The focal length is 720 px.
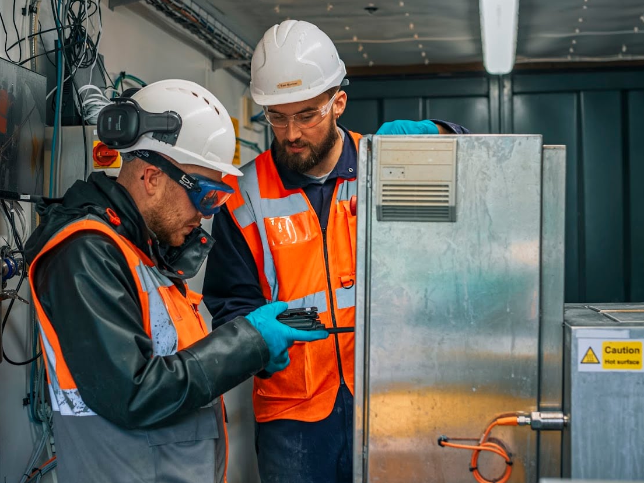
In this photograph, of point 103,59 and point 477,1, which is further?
point 477,1

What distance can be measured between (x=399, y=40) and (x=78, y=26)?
7.14 feet

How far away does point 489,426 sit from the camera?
139cm

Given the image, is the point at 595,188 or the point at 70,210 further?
the point at 595,188

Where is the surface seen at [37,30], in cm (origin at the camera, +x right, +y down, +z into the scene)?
(-101, -75, 255)

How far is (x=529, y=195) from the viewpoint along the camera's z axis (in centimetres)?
138

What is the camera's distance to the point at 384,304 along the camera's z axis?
1412 millimetres

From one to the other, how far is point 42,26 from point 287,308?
5.05 ft

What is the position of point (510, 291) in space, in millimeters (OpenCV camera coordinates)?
(359, 96, 1382)

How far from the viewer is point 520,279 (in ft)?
4.53

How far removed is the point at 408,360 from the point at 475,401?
15cm

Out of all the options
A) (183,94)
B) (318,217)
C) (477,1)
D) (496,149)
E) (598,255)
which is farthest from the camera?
(598,255)

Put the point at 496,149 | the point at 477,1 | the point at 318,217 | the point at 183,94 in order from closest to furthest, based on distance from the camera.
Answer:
1. the point at 496,149
2. the point at 183,94
3. the point at 318,217
4. the point at 477,1

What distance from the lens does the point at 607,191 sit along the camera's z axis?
474cm

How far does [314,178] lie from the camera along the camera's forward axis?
84.2 inches

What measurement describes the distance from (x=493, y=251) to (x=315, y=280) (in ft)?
2.39

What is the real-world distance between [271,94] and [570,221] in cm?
319

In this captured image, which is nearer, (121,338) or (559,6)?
(121,338)

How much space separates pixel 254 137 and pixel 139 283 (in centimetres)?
364

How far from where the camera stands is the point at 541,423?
1.37m

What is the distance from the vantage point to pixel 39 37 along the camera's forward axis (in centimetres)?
261

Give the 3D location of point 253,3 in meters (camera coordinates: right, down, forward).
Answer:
(-0.34, -1.19, 3.60)

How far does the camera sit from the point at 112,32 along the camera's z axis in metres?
3.08
